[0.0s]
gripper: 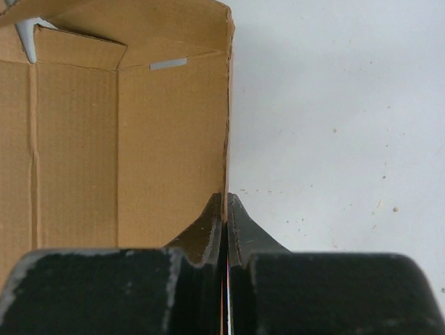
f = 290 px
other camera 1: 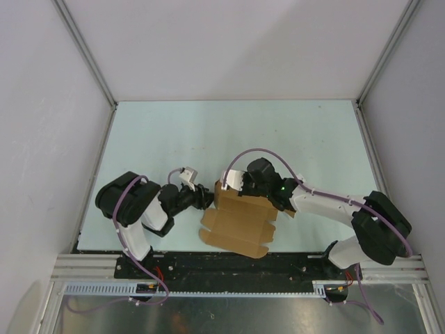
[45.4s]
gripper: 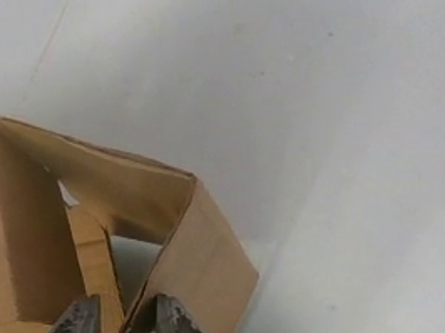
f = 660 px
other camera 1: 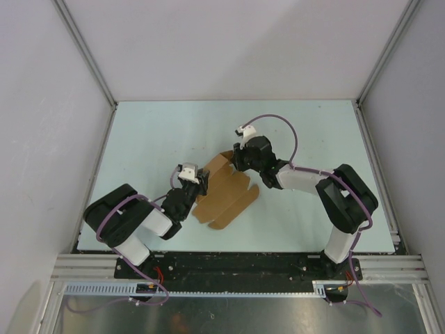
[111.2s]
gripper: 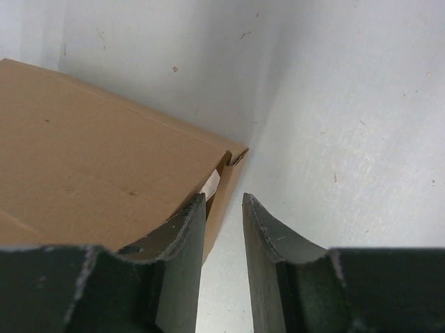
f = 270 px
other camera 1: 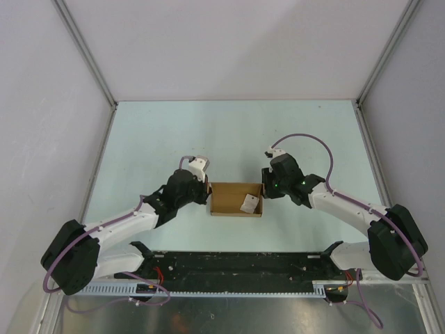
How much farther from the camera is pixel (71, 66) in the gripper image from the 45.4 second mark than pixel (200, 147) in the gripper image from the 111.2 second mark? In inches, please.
3.8 in.
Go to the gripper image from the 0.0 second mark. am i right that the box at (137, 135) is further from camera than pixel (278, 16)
No.
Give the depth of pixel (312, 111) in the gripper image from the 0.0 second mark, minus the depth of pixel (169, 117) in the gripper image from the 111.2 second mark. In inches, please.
3.2 in.
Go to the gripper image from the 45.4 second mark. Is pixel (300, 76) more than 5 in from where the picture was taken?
Yes.
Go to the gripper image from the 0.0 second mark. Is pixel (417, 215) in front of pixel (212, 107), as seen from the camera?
No.
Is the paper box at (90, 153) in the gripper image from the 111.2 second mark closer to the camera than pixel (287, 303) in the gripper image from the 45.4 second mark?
Yes.
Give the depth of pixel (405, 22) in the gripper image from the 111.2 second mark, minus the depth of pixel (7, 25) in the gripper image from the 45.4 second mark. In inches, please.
-3.9 in.
